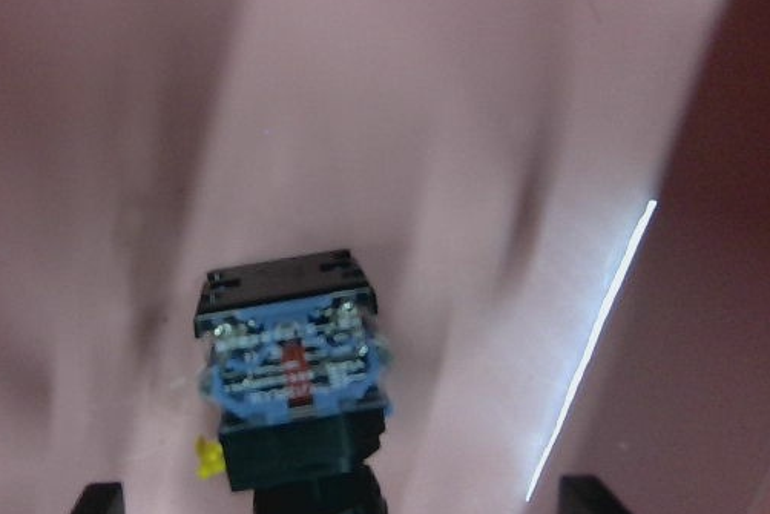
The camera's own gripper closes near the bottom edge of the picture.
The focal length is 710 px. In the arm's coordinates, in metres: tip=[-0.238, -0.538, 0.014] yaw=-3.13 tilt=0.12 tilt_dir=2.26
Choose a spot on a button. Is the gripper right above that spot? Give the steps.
Button: at (290, 375)
Spot straight below the gripper: (336, 495)
Error right in the image ≈ -0.012 m
Error up in the image ≈ 0.038 m
Image right, in the arm's axes = (cos(yaw), sin(yaw)) = (cos(-3.13), sin(-3.13)) = (-1.000, -0.012)
Image up, in the arm's axes = (-sin(yaw), cos(yaw)) = (0.012, -1.000)
Move = error right * image right + error up * image up = -0.012 * (-1.000, -0.012) + 0.038 * (0.012, -1.000) = (0.012, -0.038) m
Target = tip + move = (-0.238, -0.538) + (0.012, -0.038) = (-0.226, -0.576) m
Length of the move = sqrt(0.012^2 + (-0.038)^2) = 0.040 m
Lined up (within 0.02 m)? 0.040 >= 0.02, so no
